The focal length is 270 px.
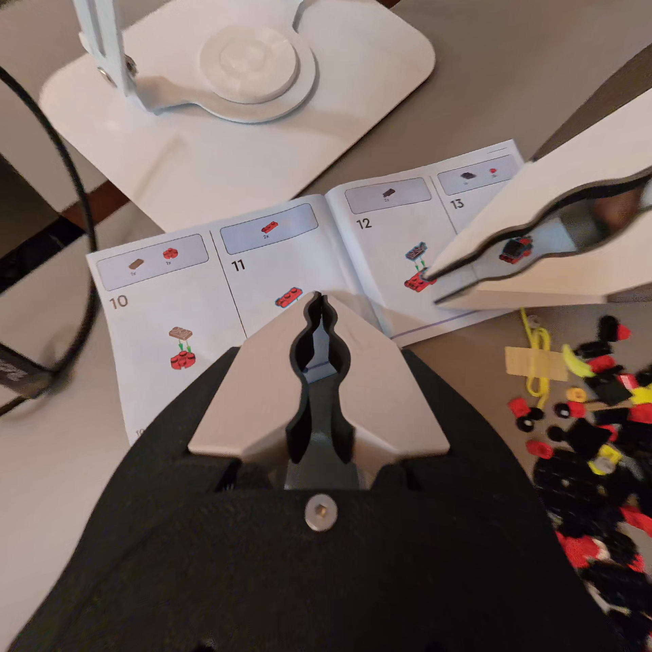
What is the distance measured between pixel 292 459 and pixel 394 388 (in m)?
0.035

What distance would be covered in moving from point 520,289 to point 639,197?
0.072m

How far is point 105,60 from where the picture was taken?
13.6 centimetres

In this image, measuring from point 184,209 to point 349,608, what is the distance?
0.182 metres

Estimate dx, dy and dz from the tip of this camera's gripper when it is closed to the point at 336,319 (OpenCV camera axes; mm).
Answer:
(4, 12, -39)

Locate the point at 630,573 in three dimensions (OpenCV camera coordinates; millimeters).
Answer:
(144, 117, 130)

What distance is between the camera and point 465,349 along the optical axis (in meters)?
0.153

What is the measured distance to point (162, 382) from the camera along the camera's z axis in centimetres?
14.1

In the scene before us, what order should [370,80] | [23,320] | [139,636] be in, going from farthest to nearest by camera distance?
1. [370,80]
2. [23,320]
3. [139,636]

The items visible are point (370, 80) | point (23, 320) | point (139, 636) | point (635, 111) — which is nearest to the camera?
point (139, 636)

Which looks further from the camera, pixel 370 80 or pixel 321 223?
pixel 370 80

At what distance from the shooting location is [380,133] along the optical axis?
0.181m

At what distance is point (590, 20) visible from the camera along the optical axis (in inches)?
8.36

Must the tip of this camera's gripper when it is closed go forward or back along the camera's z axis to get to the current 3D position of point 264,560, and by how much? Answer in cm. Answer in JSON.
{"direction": "back", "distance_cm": 10.8}

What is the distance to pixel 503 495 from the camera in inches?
2.22

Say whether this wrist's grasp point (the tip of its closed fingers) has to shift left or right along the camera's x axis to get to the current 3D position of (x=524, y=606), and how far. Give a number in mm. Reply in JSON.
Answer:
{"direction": "right", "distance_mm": 29}

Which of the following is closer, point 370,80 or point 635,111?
point 635,111

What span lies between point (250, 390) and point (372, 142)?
0.586 feet

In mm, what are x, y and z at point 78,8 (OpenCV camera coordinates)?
(-103, -132, 114)

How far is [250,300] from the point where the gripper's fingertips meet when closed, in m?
0.042

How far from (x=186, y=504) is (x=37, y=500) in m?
0.135

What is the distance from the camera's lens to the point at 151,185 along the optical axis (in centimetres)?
16.1

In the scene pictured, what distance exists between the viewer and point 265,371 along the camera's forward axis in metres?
0.086

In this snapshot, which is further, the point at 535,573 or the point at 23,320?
the point at 23,320

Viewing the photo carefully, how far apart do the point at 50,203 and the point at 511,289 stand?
0.251 meters

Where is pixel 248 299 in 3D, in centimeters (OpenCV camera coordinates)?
(-4.3, -1.5, 15.3)

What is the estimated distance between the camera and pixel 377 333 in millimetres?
105
